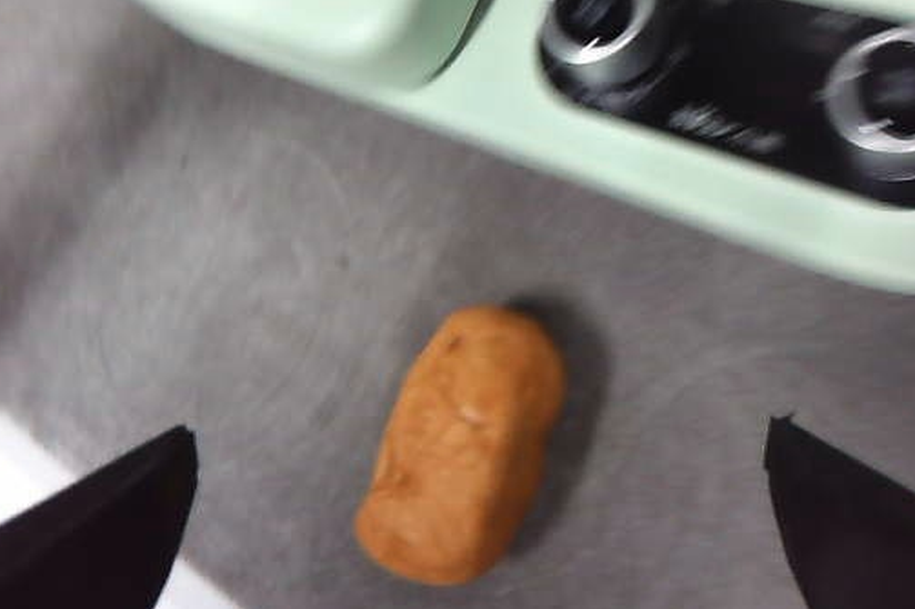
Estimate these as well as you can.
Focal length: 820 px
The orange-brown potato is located 13 centimeters from the end effector's fingertips.
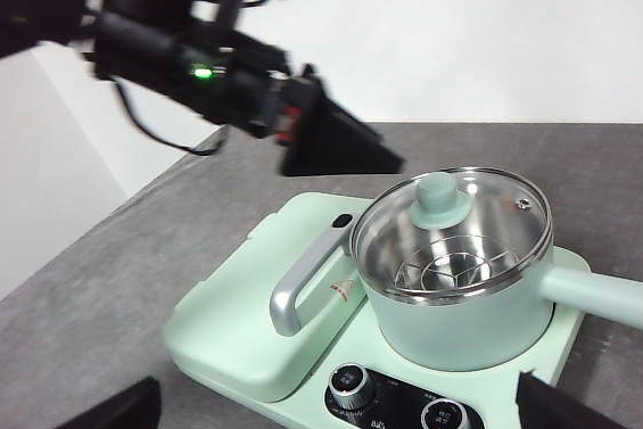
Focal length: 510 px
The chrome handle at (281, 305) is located 32 centimeters from the end effector's fingertips.
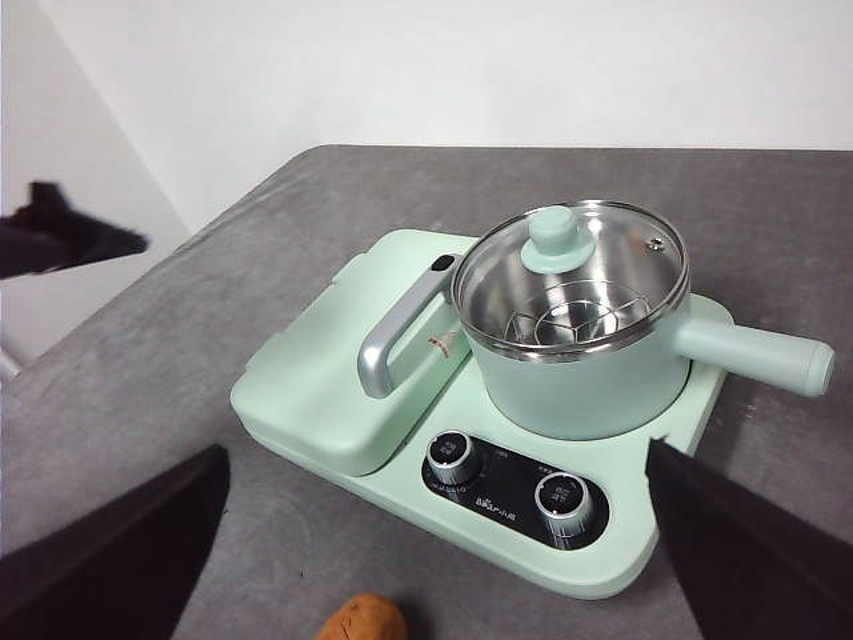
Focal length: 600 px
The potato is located 30 centimeters from the end effector's fingertips.
